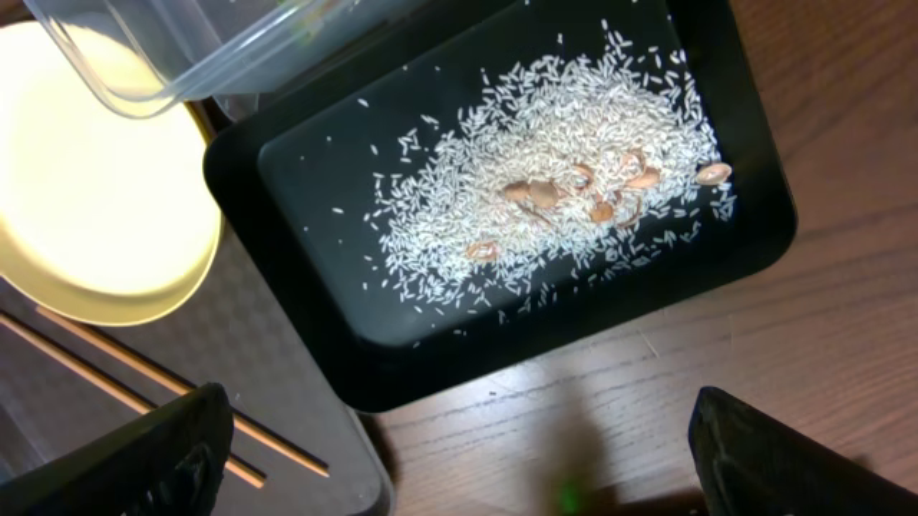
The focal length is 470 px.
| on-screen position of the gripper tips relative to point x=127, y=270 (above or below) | below |
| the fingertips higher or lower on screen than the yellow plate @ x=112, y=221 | lower |
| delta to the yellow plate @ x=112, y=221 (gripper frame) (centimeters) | left by 22.9, down by 3.6, forward by 21.5 |
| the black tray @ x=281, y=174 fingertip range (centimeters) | 23.5 |
